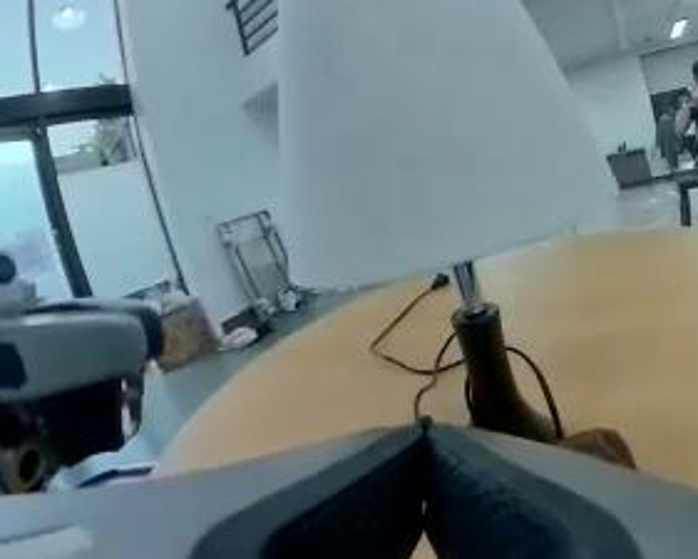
(1) Is the spot at [416, 311] at less than 100 cm from the camera? Reply YES or NO.
Solution: YES
(2) Does the camera see the spot at [162, 100] from a shorter distance than the spot at [671, 458]? Reply YES or NO.
Solution: NO
(3) Could you estimate how far the spot at [296, 197] is from the camera? (Unit: cm) Round it.
Solution: 19 cm
(4) Looking at this photo, is the spot at [393, 110] or the spot at [194, 177] farther from where the picture was taken?
Solution: the spot at [194, 177]
